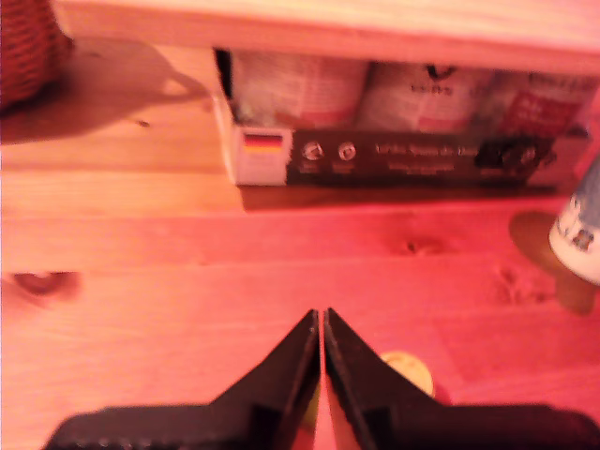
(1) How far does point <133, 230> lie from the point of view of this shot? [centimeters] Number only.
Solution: 27.6
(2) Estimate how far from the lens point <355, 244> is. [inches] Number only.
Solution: 11.9
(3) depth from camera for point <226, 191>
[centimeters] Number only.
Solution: 32.0
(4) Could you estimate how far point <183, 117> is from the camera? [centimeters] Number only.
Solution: 38.5
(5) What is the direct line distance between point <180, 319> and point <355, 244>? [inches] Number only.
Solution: 5.1
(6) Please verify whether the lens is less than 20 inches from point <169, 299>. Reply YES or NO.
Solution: YES
